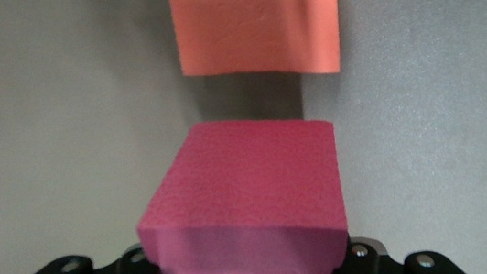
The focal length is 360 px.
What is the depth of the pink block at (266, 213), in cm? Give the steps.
True size ≈ 6.1 cm
Endpoints: (145, 213), (344, 213)
Size in pixels = 344 - 145 = 199 px
Distance = focal length · true size / size in pixels = 360 · 6.1 / 199 = 11.0 cm
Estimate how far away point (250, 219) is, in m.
0.105
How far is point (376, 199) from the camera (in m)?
0.221
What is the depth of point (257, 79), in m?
0.200
